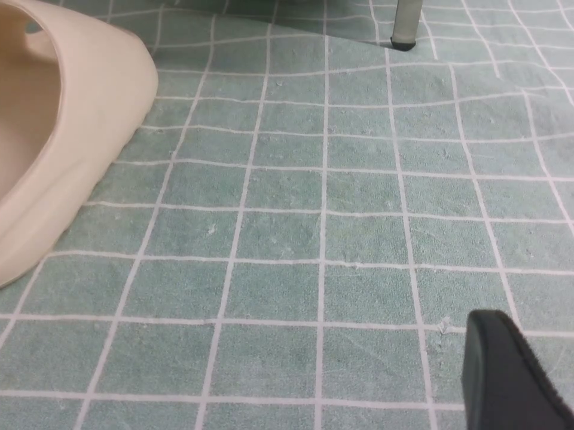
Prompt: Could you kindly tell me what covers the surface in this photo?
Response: It is covered by a green cloth with a grid of pale lines.

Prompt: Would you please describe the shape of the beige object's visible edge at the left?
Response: It is a smooth, rounded curve.

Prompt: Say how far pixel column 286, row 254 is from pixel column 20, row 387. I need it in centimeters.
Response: Approximately 13.9 centimetres.

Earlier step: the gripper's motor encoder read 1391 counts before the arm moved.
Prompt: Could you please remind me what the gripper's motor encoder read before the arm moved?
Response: 1391 counts

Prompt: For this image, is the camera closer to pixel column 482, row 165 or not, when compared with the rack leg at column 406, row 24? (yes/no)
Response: Yes.

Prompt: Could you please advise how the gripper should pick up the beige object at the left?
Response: Grip its rim gently

